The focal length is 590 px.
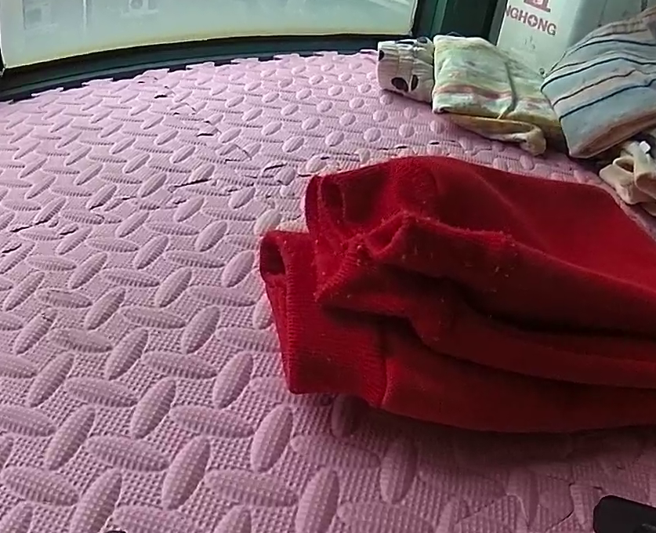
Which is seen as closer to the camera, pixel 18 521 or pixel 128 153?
pixel 18 521

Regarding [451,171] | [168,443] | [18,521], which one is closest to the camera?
[18,521]

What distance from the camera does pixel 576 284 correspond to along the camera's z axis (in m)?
0.214

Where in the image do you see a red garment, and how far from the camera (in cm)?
(511, 291), 20.9 cm

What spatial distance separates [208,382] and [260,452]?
0.148ft

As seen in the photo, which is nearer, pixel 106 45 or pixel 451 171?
pixel 451 171

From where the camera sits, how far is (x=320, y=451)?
0.223 m

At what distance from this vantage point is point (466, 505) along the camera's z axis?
208 millimetres

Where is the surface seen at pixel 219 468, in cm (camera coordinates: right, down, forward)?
(-4.2, 7.7, 21.1)

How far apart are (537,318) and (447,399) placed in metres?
0.048

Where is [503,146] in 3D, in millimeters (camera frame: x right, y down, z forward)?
(162, -118, 526)

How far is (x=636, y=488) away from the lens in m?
0.221

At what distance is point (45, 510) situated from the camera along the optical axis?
0.185m

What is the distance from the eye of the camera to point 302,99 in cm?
56.6

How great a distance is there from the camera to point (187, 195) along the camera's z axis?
384 millimetres

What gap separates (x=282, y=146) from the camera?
46.3 cm

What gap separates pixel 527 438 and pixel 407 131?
34.5 centimetres

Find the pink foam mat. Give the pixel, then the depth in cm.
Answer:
(48, 316), 27.2 cm

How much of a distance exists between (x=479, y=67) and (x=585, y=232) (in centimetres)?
34.9
